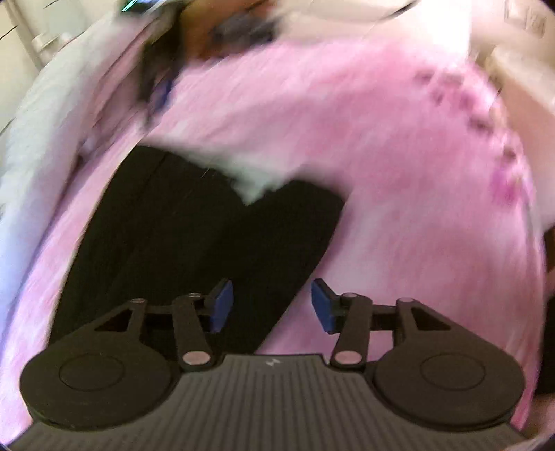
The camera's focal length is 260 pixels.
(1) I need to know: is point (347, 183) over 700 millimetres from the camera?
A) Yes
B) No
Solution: B
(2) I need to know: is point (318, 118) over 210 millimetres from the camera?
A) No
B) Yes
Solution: B
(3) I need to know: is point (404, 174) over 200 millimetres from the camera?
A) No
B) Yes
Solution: B
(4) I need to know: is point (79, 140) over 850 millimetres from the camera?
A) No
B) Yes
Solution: A
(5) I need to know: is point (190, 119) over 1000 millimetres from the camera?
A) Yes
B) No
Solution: B
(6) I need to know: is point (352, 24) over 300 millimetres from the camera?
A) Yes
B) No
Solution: A
